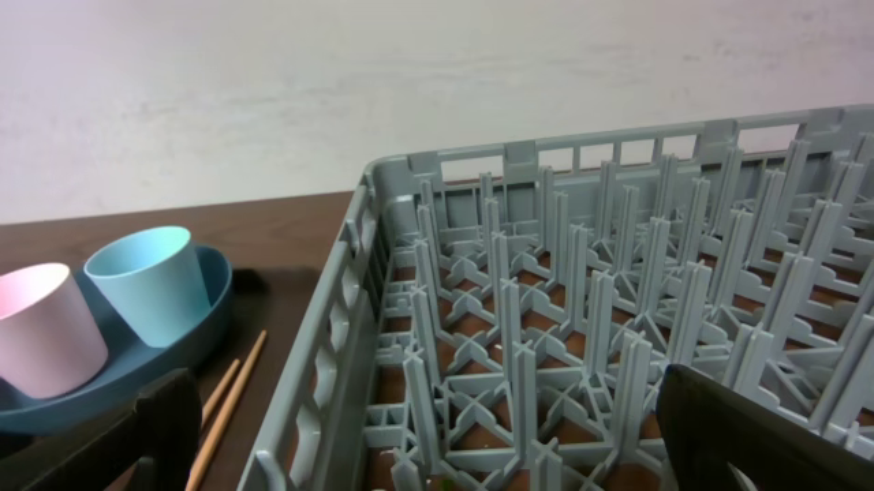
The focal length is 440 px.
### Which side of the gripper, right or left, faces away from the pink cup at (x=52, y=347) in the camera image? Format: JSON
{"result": "right"}

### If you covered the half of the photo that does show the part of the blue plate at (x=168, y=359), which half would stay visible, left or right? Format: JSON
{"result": "right"}

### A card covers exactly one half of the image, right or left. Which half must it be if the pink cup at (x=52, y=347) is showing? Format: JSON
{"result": "right"}

